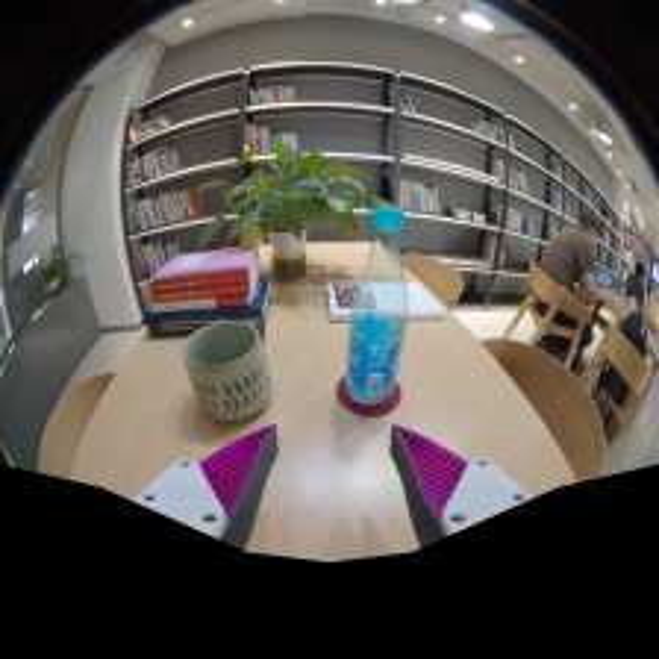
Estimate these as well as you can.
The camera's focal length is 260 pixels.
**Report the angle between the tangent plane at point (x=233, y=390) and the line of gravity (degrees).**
1

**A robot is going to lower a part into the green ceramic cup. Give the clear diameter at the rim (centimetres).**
8.9

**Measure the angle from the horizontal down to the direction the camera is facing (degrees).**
32

